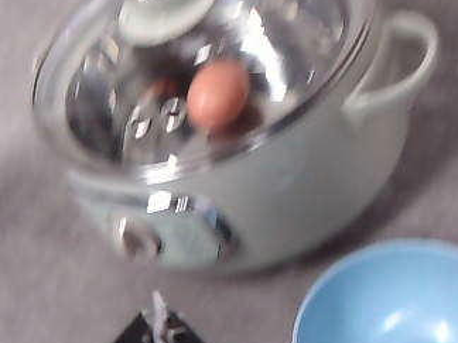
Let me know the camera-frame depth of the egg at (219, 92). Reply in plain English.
Depth: 454 mm.
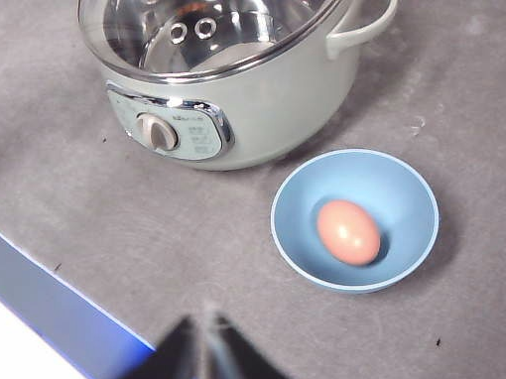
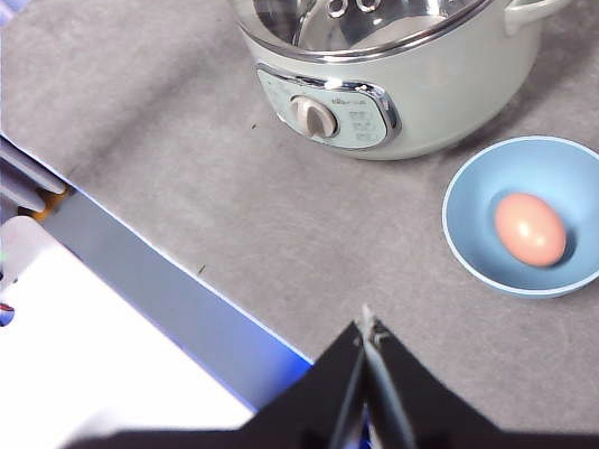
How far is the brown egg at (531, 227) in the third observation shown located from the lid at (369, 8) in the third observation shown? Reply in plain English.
Just about 283 mm.
